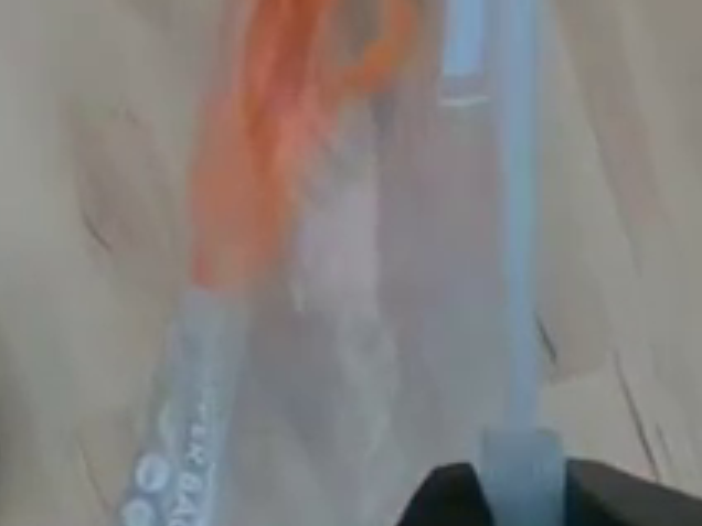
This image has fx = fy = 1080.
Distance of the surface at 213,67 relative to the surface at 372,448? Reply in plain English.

Straight line: 3.4 inches.

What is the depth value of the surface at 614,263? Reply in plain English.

Approximately 8.9 inches.

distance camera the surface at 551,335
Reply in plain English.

Close to 8.9 inches.

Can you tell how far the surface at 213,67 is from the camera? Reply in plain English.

Its depth is about 9.1 inches.

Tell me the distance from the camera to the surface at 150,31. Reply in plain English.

I'd estimate 9.1 inches.

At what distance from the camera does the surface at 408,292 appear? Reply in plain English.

That's 8.9 inches.

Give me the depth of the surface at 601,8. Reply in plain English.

Looks like 9.1 inches.

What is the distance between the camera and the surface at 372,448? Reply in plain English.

The surface at 372,448 sits about 8.8 inches away.

